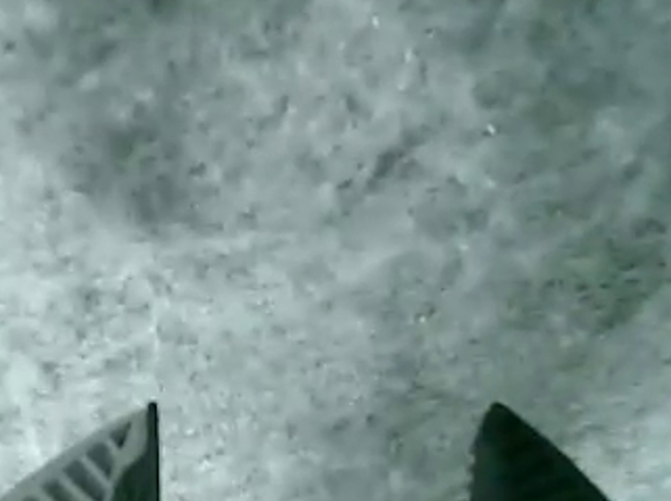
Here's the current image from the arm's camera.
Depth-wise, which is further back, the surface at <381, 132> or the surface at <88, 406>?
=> The surface at <88, 406>.
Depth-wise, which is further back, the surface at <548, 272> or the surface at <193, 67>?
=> The surface at <548, 272>.
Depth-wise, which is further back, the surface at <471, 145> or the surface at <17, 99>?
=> The surface at <471, 145>.
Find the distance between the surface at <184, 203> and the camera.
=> 13.7cm.
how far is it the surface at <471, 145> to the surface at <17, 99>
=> 6.4cm.
